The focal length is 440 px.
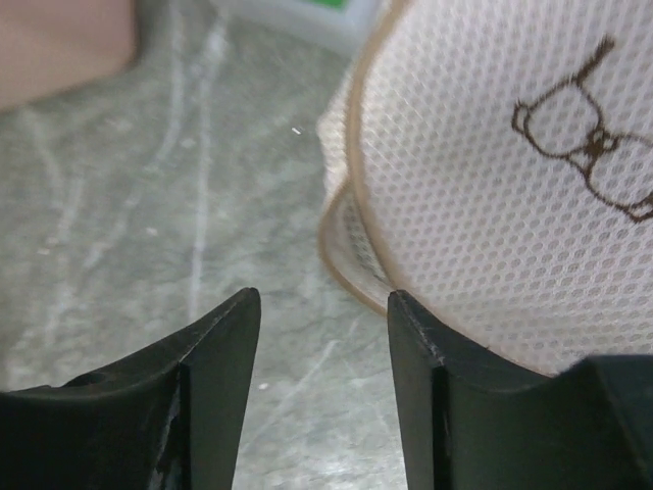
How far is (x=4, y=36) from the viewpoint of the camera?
199 millimetres

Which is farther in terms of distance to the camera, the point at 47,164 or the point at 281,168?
the point at 47,164

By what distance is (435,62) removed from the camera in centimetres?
15.3

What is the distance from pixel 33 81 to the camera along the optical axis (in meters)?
0.252

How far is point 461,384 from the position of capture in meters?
0.065

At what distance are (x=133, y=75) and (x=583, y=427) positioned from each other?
28.7 centimetres

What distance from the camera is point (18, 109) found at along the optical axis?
303 millimetres

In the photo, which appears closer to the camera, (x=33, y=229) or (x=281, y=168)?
(x=281, y=168)

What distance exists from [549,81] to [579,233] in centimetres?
5.2

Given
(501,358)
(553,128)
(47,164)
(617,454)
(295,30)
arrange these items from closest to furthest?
(617,454) → (501,358) → (553,128) → (295,30) → (47,164)

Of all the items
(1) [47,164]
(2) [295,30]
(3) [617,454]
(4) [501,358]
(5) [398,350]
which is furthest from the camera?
(1) [47,164]

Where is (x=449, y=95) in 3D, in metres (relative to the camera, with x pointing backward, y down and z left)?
(-0.154, -0.052, -0.043)

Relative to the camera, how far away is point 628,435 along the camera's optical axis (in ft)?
0.100

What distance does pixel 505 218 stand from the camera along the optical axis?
15.6 cm

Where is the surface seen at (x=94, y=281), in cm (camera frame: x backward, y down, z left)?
(-27.3, 2.2, 14.1)

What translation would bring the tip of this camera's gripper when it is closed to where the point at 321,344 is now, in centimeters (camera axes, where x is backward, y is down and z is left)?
(-6.3, 2.9, 0.1)

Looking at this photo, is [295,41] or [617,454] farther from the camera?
[295,41]

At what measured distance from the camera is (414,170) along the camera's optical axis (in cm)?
16.4

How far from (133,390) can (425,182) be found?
0.414 ft

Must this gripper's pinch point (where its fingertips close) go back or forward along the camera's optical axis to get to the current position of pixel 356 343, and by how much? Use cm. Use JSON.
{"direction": "forward", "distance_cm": 5.6}

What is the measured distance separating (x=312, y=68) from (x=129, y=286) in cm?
16.1

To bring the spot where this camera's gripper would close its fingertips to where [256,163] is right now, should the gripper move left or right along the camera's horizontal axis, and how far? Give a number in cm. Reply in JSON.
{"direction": "left", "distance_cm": 3.5}

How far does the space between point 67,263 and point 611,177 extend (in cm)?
29.5

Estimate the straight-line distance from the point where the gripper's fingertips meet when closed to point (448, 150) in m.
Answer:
0.070

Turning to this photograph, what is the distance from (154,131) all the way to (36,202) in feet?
0.353

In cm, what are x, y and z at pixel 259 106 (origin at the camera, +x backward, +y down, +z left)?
(-22.7, -7.1, 3.4)

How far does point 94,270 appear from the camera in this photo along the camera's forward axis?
0.896ft
